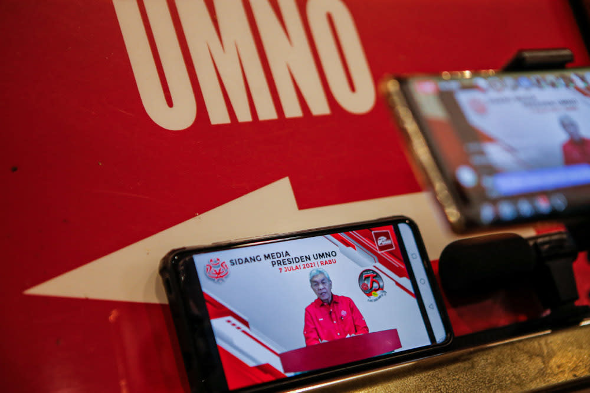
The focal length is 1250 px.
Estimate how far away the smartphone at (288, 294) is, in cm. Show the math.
Edge pixels: (175, 331), (431, 266)
Actual size parallel to the image plane: about 14.7 cm
Size in the image = sqrt((431 - 175)^2 + (331 - 266)^2) = 264 px
Depth = focal length * actual size / size in the image = 1250 * 14.7 / 264 = 69.6 cm
